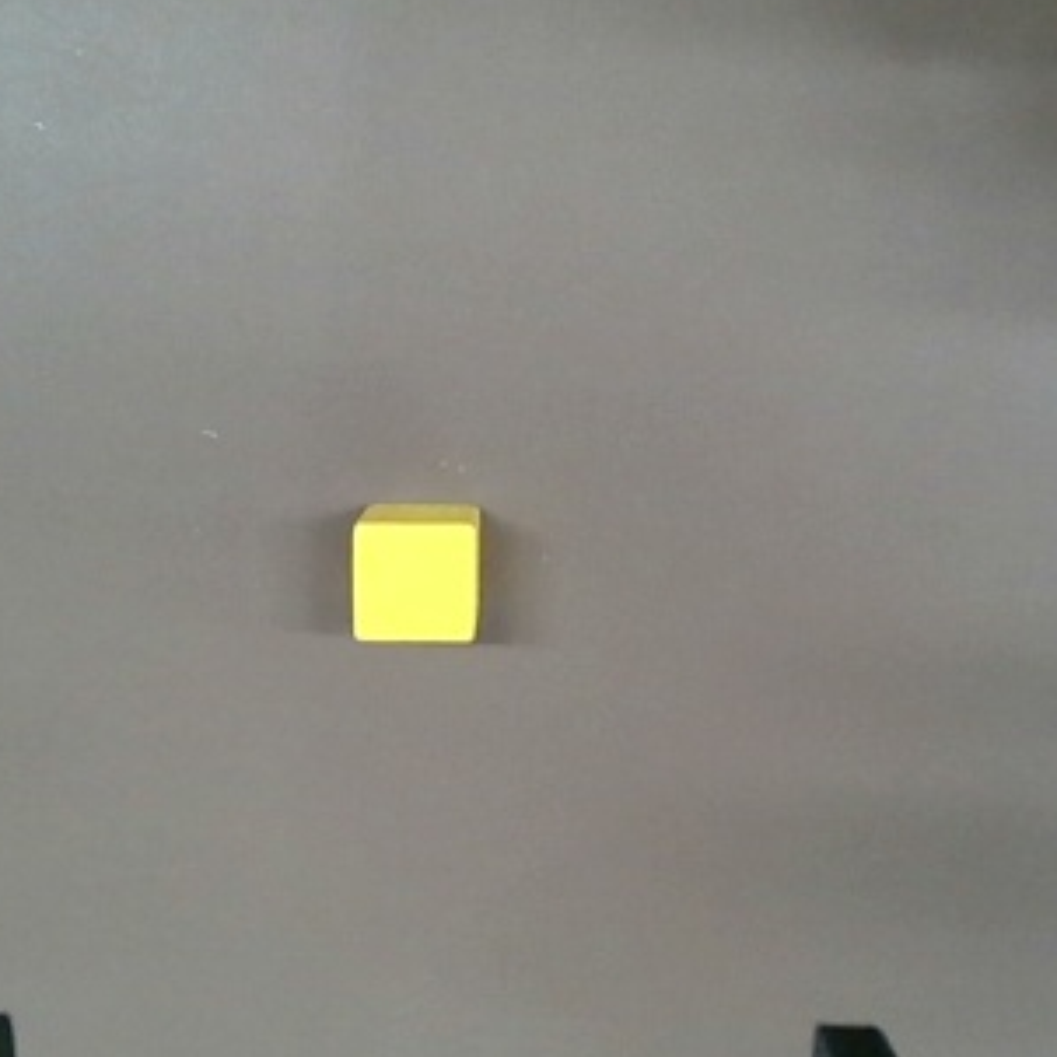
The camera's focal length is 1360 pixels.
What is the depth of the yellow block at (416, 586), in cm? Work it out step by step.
Real span ≈ 5.6 cm
Opposite edges: (416, 505), (416, 642)
Apparent span = 642 − 505 = 137 px
Depth = focal length × real span / apparent span = 1360 × 5.6 / 137 = 55.6 cm
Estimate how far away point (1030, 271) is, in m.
0.567
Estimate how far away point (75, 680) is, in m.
0.612
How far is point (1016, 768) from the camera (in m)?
0.613
